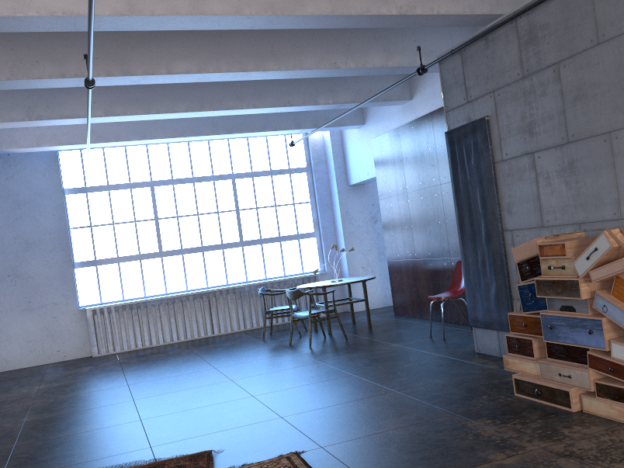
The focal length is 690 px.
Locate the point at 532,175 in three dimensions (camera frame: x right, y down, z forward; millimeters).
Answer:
(2056, -550, 6295)

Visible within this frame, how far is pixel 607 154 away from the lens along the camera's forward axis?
5350 mm

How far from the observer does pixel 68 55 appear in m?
7.22

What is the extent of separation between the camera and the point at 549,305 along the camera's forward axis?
5181 millimetres

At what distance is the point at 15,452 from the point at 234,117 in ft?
22.8

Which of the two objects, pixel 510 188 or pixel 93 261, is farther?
pixel 93 261

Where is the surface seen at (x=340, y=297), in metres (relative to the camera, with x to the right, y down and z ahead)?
(0.58, 1.29, 13.87)

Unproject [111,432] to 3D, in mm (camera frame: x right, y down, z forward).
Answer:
(-1817, 1807, 6358)

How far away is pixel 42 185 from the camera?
12.3 meters

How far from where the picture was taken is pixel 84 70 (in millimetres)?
7261

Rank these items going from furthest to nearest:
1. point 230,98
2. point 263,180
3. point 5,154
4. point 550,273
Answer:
point 263,180
point 5,154
point 230,98
point 550,273

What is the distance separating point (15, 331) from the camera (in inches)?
474

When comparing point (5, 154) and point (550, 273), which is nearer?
point (550, 273)

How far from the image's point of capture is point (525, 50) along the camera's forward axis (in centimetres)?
619

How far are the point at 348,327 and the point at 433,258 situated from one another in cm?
194

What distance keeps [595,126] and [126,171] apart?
9.35 meters

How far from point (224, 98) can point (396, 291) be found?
454cm

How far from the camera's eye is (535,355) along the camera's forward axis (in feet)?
17.9

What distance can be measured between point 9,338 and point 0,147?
340 centimetres

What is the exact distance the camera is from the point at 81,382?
9.58 meters

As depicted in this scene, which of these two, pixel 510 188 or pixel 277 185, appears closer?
pixel 510 188

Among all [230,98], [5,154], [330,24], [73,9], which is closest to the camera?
[73,9]

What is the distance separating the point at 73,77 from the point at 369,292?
309 inches
